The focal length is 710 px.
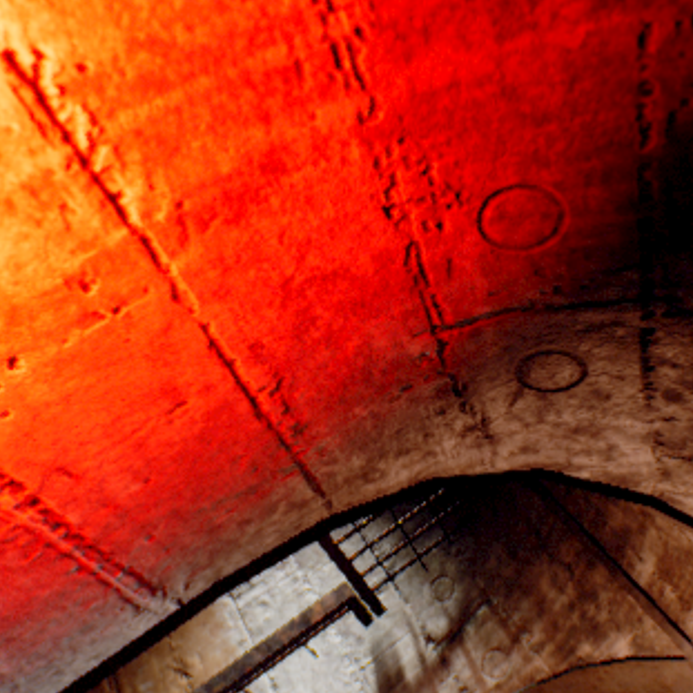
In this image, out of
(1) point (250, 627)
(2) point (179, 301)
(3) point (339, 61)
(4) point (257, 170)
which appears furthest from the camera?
(1) point (250, 627)

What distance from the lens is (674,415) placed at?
1.24m

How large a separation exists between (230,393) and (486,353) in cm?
42

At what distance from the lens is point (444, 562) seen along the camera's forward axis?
3127 mm

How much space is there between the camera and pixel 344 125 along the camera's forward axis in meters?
0.86

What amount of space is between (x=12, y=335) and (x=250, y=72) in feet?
1.42

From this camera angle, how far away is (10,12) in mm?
704

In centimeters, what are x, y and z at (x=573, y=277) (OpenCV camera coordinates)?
(34, -10, 104)

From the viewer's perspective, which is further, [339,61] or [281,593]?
[281,593]

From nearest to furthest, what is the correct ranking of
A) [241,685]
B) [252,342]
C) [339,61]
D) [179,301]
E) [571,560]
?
[339,61], [179,301], [252,342], [571,560], [241,685]

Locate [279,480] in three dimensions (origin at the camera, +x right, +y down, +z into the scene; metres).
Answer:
(-0.12, 0.24, 1.27)

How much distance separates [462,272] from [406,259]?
9cm

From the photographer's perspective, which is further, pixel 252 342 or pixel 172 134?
pixel 252 342

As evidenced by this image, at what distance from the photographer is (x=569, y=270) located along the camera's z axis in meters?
1.03

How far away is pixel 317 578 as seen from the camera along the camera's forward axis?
11.0ft

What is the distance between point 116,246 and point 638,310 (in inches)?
29.6

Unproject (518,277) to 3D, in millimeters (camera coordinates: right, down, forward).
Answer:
(259, -104, 1054)

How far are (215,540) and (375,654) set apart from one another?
6.65ft

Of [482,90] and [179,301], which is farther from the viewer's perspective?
[179,301]

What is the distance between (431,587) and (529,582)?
0.47 meters

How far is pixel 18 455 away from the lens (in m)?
1.01

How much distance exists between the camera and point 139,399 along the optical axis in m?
1.04

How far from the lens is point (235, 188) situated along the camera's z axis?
89 centimetres
